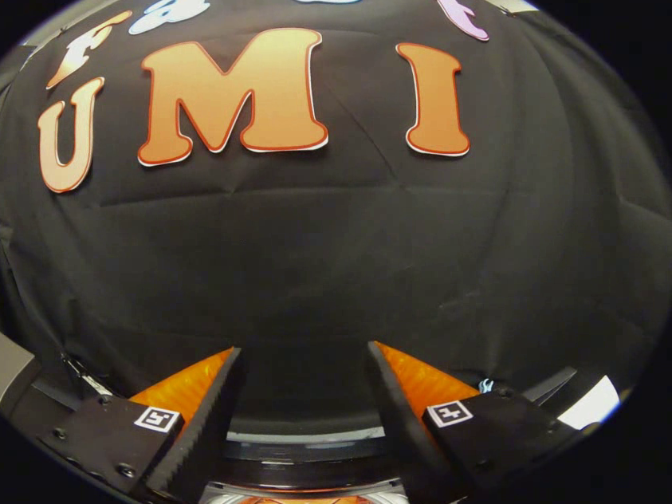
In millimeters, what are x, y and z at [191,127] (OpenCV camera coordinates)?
(-256, -265, 374)

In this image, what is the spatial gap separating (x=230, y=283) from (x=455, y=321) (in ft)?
1.775

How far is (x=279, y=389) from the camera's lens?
1.946ft

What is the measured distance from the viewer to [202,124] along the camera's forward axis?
14.75 inches

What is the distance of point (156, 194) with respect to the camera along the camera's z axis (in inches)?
15.90

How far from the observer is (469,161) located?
0.467 m

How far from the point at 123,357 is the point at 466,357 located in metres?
1.025

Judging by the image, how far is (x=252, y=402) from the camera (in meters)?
0.605

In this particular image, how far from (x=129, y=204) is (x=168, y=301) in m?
0.256

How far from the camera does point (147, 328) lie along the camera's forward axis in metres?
0.494

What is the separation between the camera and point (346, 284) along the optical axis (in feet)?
1.689

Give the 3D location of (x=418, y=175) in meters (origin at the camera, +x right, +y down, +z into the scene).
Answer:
(0.161, -0.166, 0.463)

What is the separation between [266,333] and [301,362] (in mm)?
127

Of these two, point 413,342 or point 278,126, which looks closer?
point 278,126

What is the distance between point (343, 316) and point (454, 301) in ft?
0.893

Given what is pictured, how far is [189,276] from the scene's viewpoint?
1.533ft

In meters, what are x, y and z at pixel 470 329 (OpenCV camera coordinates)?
(0.373, 0.239, 0.617)

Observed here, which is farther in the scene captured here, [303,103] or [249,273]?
[249,273]

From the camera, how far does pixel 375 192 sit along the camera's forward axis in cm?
46.3

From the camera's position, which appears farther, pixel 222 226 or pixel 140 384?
pixel 140 384

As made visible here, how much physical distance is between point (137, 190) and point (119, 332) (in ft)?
1.456
